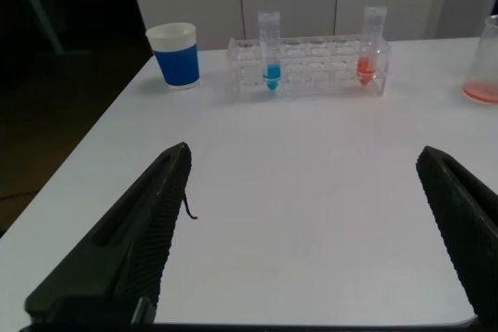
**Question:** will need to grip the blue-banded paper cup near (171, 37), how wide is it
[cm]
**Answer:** About 6.3 cm, judging by the image.

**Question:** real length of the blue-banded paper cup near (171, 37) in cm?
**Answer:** I'd put the blue-banded paper cup near (171, 37) at 10.4 cm.

